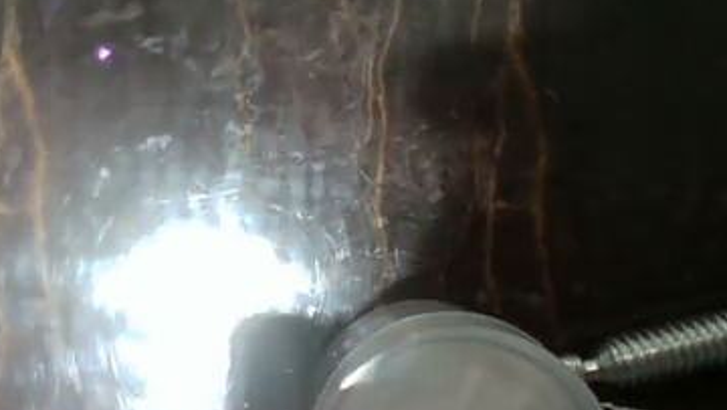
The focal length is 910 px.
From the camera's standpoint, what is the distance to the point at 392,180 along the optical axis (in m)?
0.269

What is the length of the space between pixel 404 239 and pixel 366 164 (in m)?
0.025

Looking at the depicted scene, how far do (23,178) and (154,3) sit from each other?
6.5cm

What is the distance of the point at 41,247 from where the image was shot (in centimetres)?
26.4

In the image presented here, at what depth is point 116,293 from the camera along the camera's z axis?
26.5 centimetres

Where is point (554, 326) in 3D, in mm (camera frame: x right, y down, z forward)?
(55, 35, 271)

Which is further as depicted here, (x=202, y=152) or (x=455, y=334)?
(x=202, y=152)

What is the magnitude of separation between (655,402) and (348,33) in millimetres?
139

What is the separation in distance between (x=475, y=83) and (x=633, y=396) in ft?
0.332

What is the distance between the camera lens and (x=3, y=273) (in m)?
0.263

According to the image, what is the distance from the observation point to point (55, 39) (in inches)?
10.42

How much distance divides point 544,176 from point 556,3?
50 millimetres

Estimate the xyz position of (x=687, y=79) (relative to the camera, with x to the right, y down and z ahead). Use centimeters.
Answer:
(9.3, -3.6, 27.4)

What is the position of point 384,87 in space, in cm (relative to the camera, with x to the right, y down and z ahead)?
(0.6, -3.4, 26.9)

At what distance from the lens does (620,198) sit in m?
0.272

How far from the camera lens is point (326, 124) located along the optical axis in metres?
0.268

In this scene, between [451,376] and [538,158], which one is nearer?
[451,376]

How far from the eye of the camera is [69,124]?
0.265 meters

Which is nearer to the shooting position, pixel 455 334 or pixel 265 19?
pixel 455 334

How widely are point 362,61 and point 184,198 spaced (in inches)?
2.59

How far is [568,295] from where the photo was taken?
0.891 ft
